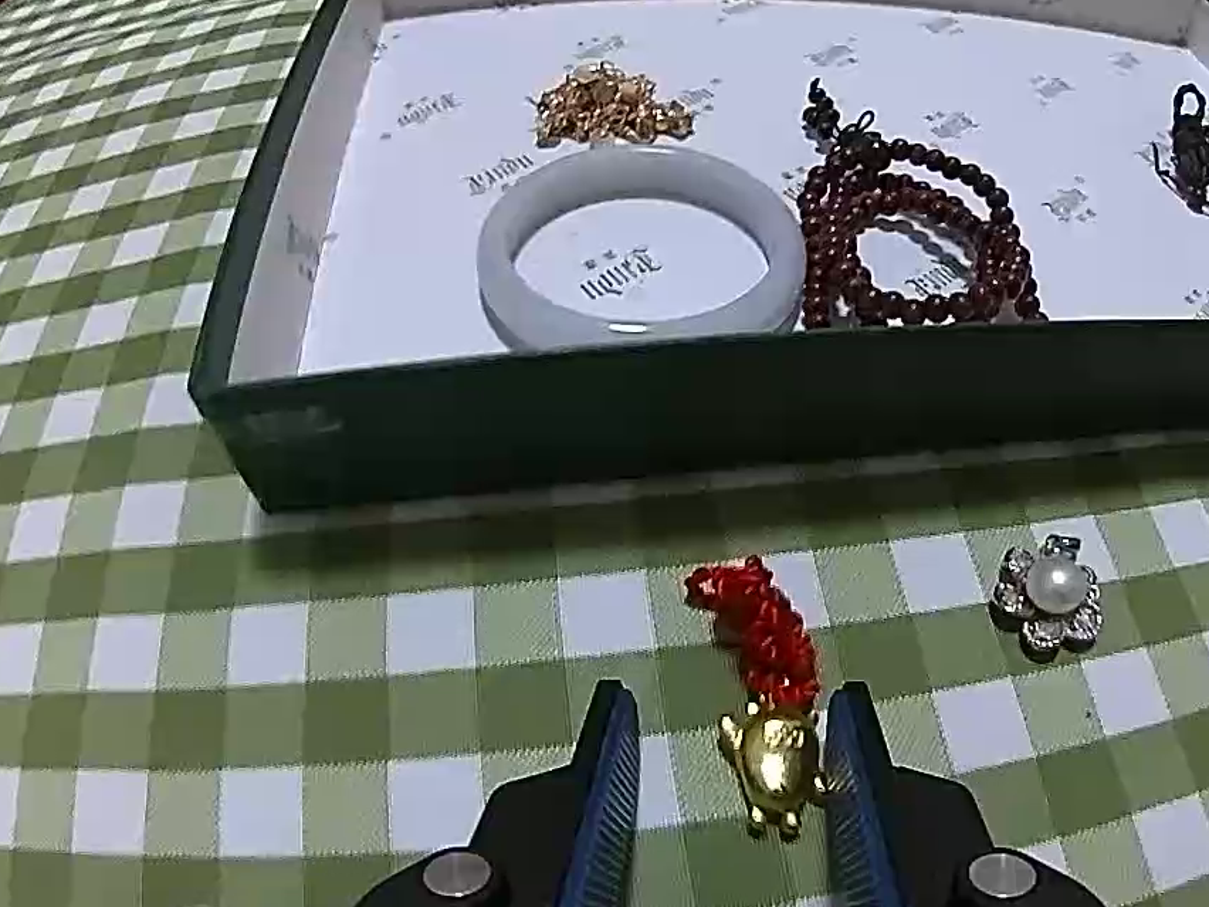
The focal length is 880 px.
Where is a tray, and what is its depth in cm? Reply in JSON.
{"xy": [311, 402], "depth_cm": 11.9}
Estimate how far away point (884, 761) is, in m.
0.100
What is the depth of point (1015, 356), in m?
0.141
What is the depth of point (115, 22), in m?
0.293
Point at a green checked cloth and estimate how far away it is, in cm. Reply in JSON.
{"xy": [51, 599], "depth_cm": 12.6}
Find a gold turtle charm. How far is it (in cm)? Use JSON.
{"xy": [769, 747], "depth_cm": 12.5}
